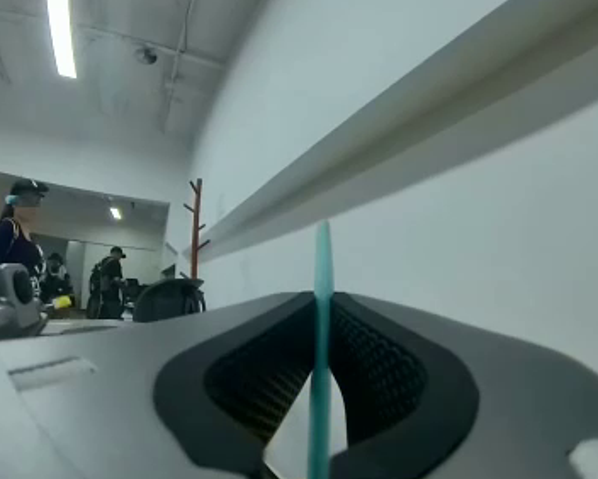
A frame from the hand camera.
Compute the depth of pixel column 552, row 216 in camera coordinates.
31.2 centimeters
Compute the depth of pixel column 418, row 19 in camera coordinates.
33.3 centimeters
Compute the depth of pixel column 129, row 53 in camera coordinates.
189.9 centimeters
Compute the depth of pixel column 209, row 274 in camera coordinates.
217.5 centimeters
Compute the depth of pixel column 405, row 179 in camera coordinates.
57.3 centimeters
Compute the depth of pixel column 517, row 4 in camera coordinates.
19.5 centimeters
